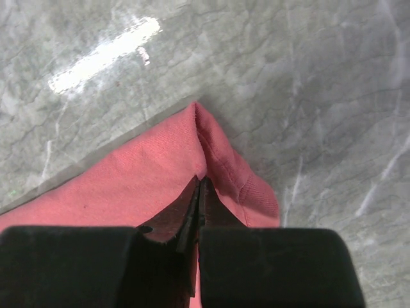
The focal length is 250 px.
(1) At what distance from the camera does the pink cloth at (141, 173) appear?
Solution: Around 15.2 cm.
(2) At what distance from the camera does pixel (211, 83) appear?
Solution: Around 12.6 cm.
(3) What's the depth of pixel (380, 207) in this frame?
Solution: Around 15.2 cm.
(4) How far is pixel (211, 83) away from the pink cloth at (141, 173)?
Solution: Around 6.8 cm.
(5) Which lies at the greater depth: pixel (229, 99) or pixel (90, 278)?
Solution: Pixel (229, 99).
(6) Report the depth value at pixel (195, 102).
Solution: Around 13.0 cm.
